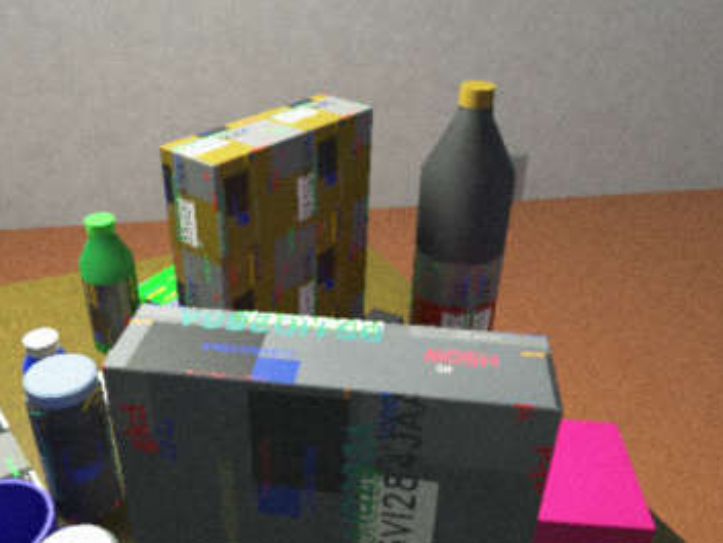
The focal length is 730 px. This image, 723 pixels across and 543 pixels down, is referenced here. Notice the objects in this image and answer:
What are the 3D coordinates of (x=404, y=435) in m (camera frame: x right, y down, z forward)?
(0.019, 0.074, 0.327)

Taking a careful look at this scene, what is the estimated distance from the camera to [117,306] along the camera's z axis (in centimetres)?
78.3

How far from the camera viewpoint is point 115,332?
79.7 cm

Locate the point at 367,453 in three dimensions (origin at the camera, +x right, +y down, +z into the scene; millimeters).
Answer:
(3, 84, 334)

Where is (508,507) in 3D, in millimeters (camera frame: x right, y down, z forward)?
(69, 110, 342)

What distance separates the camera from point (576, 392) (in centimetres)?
212.7

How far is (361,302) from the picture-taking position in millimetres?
742

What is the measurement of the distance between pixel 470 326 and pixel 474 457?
0.411 metres

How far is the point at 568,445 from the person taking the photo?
23.50 inches

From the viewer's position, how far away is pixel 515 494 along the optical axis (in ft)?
1.108

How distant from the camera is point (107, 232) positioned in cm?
75.7

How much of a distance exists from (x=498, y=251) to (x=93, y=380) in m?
0.387

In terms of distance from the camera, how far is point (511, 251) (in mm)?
2886

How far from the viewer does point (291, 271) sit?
2.079 ft
